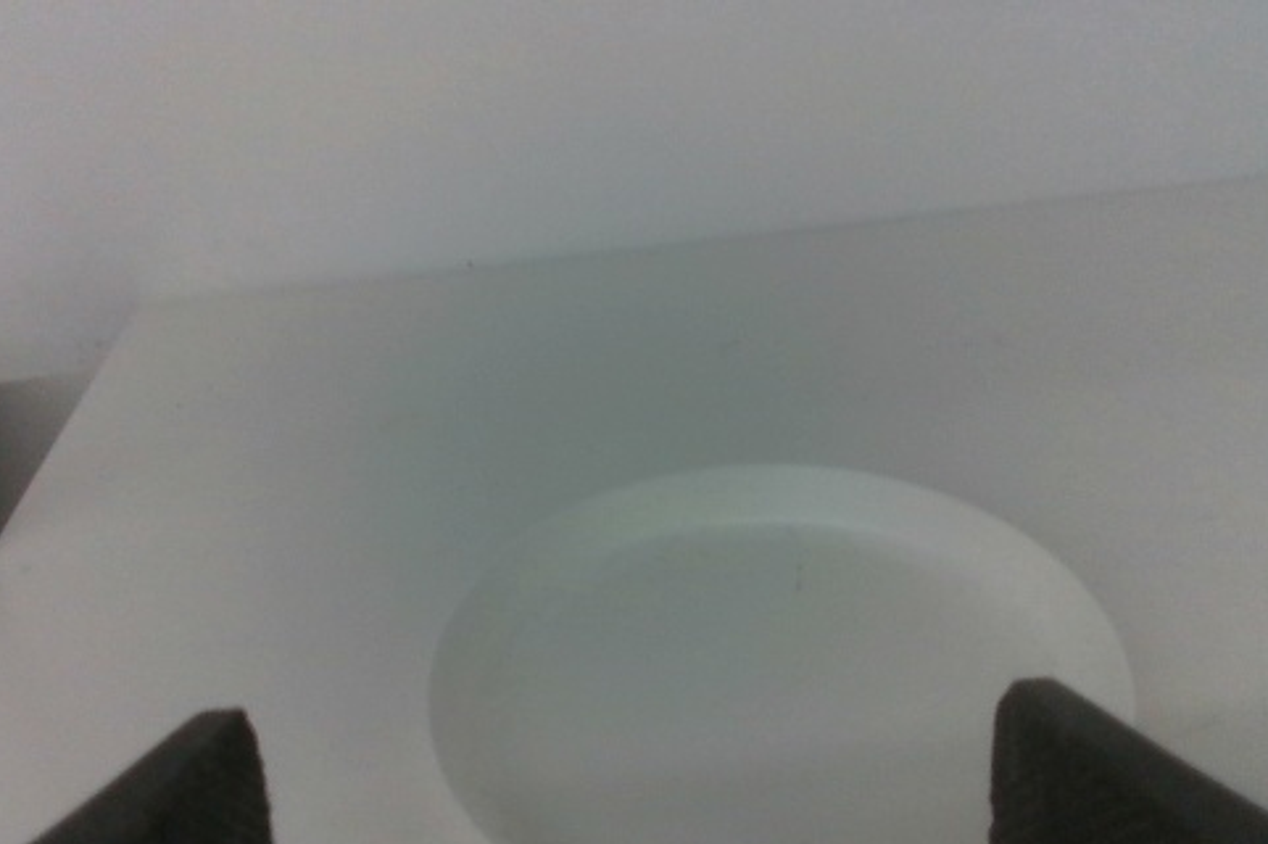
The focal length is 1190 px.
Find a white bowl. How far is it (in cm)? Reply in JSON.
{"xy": [623, 718], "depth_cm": 33.7}
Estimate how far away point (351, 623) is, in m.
0.390
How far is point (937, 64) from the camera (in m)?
0.574
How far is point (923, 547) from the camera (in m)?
0.380
